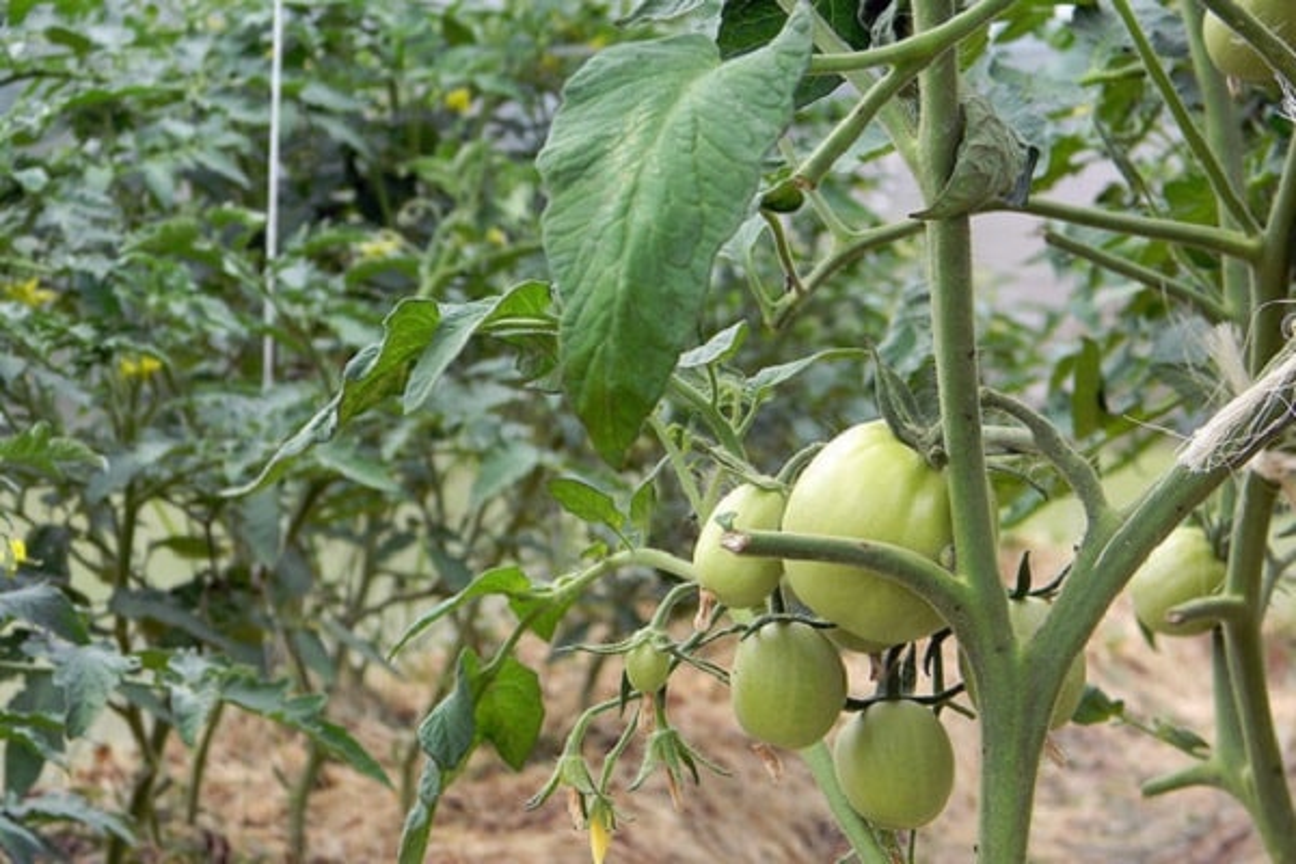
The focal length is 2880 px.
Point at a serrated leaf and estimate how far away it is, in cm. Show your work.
Pixel: (359, 385)
Edges: (240, 495), (437, 307)
Size in the image = sqrt((437 - 240)**2 + (495 - 307)**2) = 272 px
Actual size ~ 8.3 cm
Distance = focal length * actual size / size in the image = 2880 * 8.3 / 272 = 87.9 cm
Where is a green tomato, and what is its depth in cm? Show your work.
Pixel: (869, 513)
Edges: (867, 424), (871, 642)
Size in the image = sqrt((871 - 867)**2 + (642 - 424)**2) = 218 px
Actual size ~ 6.1 cm
Distance = focal length * actual size / size in the image = 2880 * 6.1 / 218 = 80.6 cm
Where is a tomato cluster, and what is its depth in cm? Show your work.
Pixel: (847, 621)
Edges: (817, 452), (895, 828)
Size in the image = sqrt((895 - 817)**2 + (828 - 452)**2) = 384 px
Actual size ~ 11.2 cm
Distance = focal length * actual size / size in the image = 2880 * 11.2 / 384 = 84.0 cm
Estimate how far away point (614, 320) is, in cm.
69.4
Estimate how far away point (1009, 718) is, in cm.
81.8
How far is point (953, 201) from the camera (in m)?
0.773
